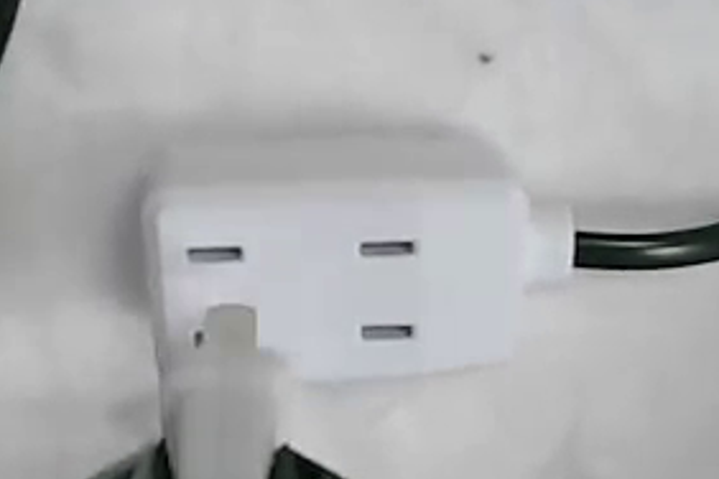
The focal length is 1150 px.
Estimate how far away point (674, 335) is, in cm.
16.6
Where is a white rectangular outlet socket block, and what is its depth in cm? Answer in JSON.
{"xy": [381, 256], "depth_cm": 15.3}
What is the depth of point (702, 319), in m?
0.165
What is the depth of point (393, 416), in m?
0.175
